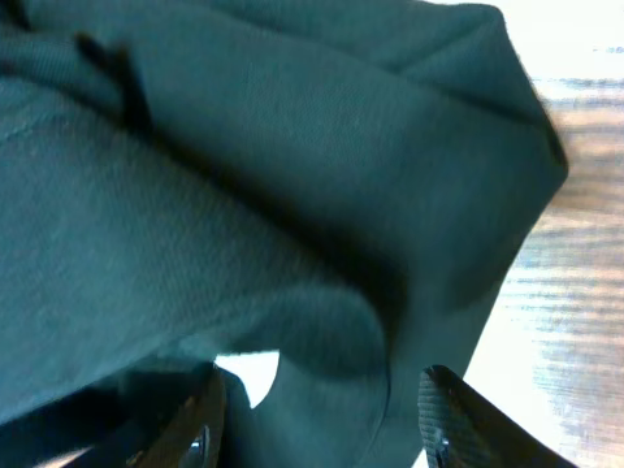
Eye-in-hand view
The gap from the gripper tips to the garment at 229,176 is around 0.080 m.
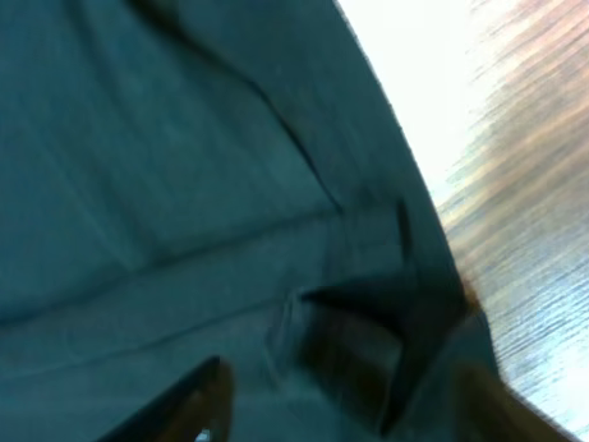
The gap from the gripper tips to the garment at 179,184 is around 0.110 m.
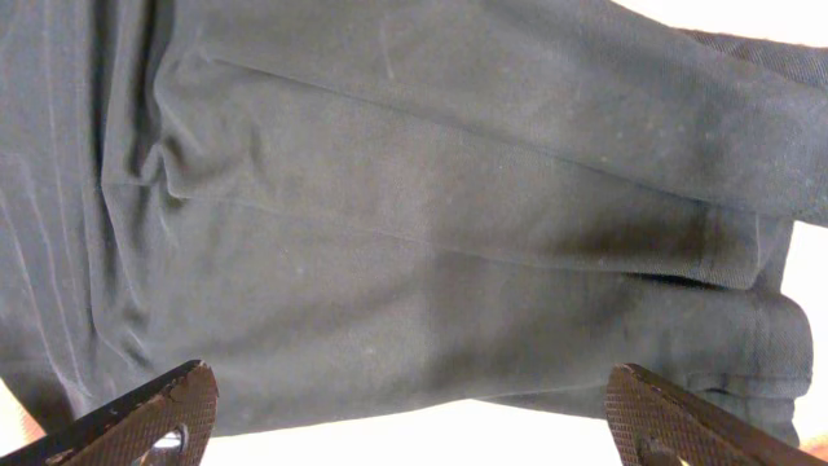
The gap from the gripper tips to the garment at 404,205 is around 0.142 m.
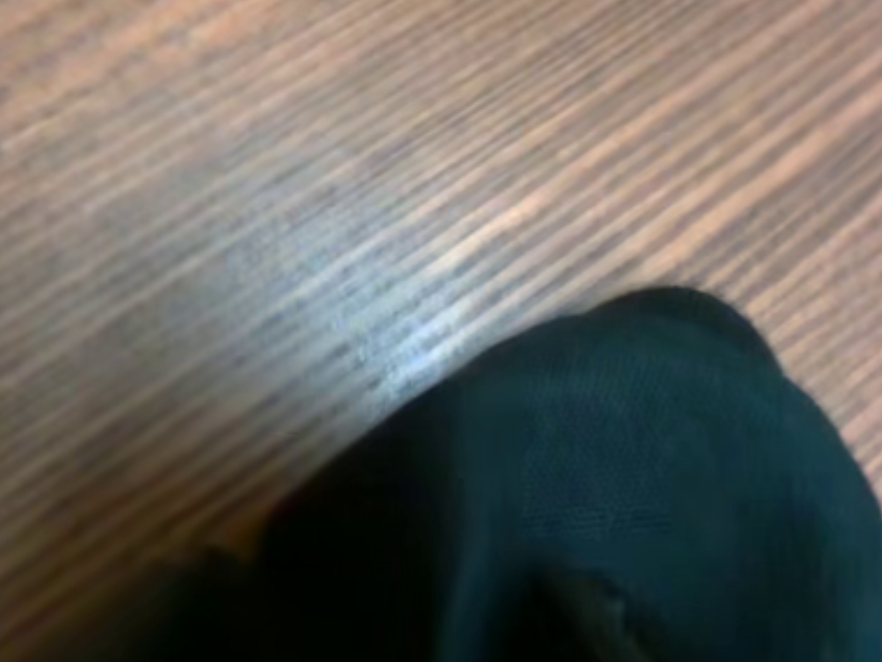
The gap from the gripper tips to the garment at 516,625 is around 0.021 m.
